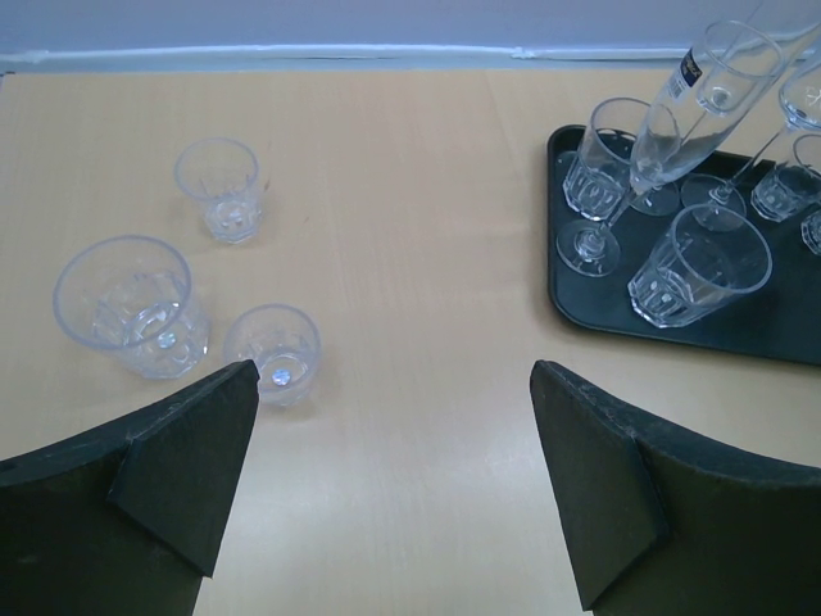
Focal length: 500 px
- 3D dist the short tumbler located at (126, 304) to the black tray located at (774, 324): 579 mm
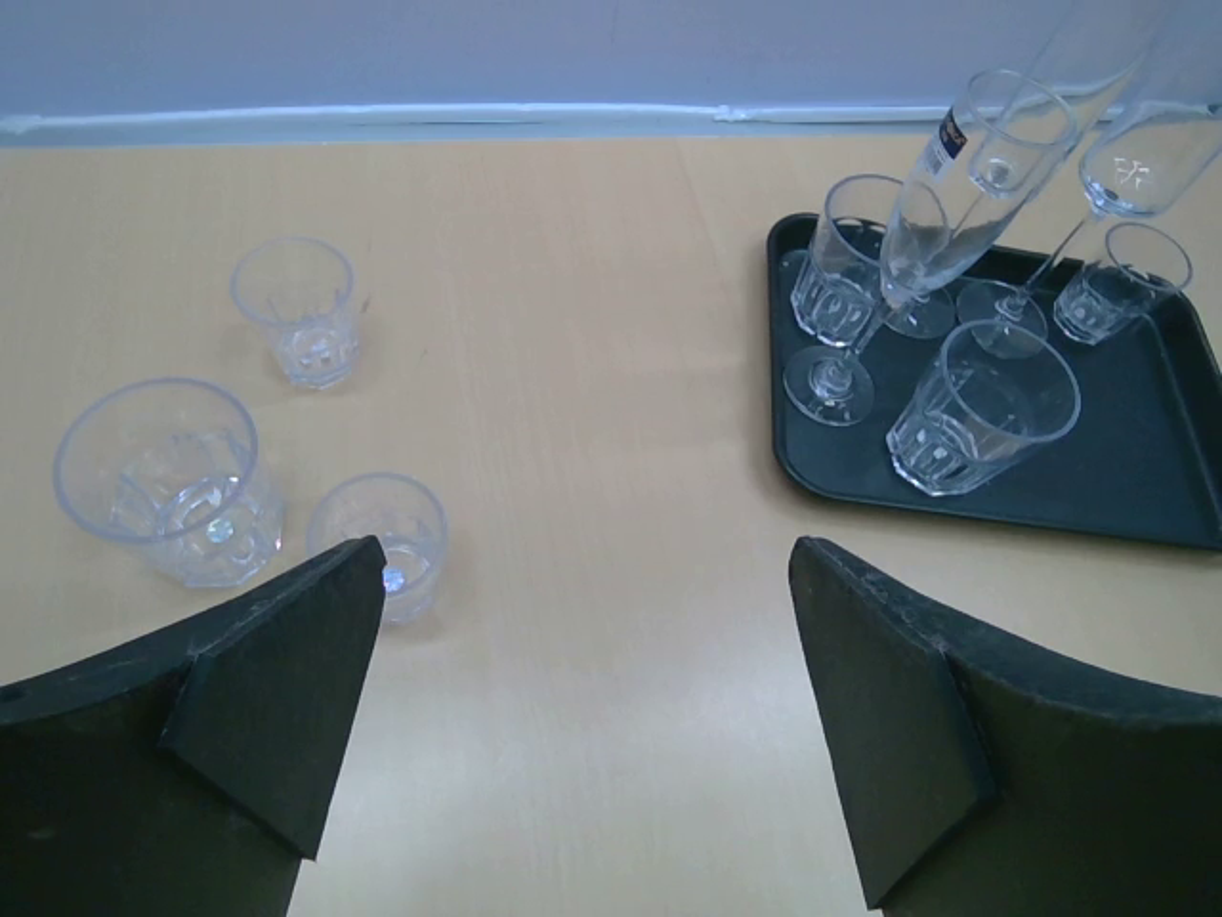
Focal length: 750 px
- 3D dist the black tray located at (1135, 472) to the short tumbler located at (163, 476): 620 mm
